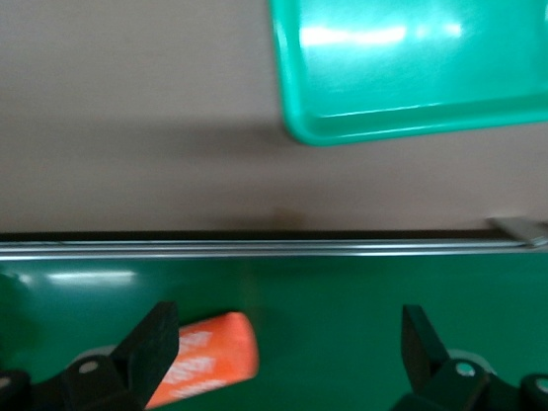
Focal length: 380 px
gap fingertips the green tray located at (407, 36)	0.25m
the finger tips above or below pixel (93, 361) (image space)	above
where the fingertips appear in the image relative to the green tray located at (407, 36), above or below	below
